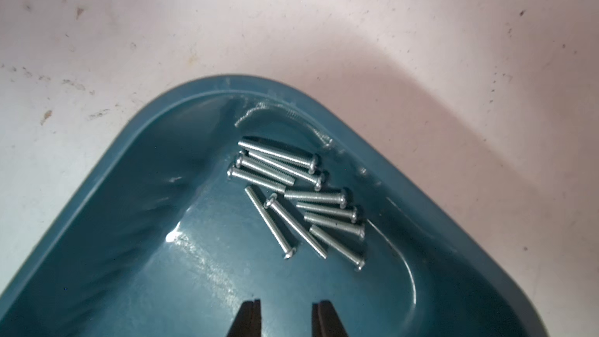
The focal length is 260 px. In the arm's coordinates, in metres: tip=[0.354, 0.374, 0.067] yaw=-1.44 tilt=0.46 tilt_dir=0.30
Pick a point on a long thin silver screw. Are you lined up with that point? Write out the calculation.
Long thin silver screw: pixel (316, 230)
Going straight down, the gripper lands at: (305, 263)
Error right in the image ~ 0.006 m
Error up in the image ~ 0.018 m
Image right, in the arm's axes = (cos(yaw), sin(yaw)) = (cos(-1.44), sin(-1.44)) = (0.130, -0.991)
Image up, in the arm's axes = (-sin(yaw), cos(yaw)) = (0.991, 0.130)
Move = error right * image right + error up * image up = 0.006 * (0.130, -0.991) + 0.018 * (0.991, 0.130) = (0.019, -0.004) m
New position = tip + move = (0.354, 0.374) + (0.019, -0.004) = (0.373, 0.370) m
Length of the move = sqrt(0.019**2 + (-0.004)**2) = 0.019 m
Lined up (within 0.02 m)? 0.019 < 0.02, so yes
